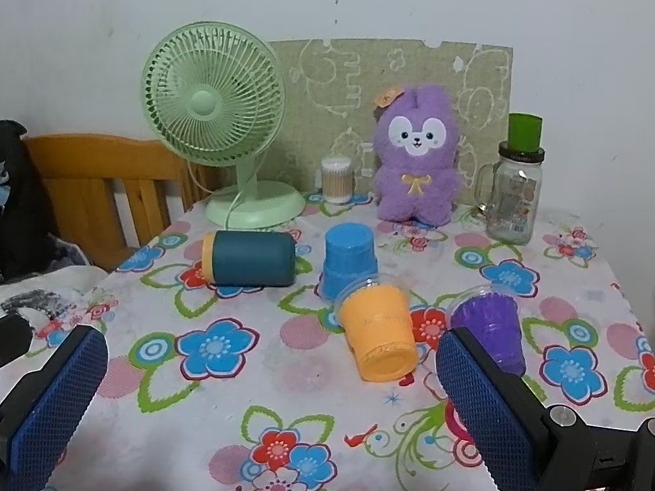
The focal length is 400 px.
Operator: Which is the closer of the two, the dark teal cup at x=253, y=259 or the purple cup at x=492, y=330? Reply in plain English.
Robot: Between the dark teal cup at x=253, y=259 and the purple cup at x=492, y=330, the one more in the foreground is the purple cup.
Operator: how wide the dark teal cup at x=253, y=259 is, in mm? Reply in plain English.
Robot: The estimated width of the dark teal cup at x=253, y=259 is 70 mm.
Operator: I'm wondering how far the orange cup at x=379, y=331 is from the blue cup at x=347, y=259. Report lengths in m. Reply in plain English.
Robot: A straight line from the blue cup at x=347, y=259 to the orange cup at x=379, y=331 would be 0.106 m long.
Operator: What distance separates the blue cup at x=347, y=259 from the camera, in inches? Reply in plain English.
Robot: The camera sees the blue cup at x=347, y=259 at a depth of 16.3 in.
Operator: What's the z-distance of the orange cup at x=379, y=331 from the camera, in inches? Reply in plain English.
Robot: From the viewpoint of this photo, the orange cup at x=379, y=331 is 12.7 in away.
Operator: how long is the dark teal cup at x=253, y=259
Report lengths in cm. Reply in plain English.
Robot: The longest measurement of the dark teal cup at x=253, y=259 is around 11.4 cm.
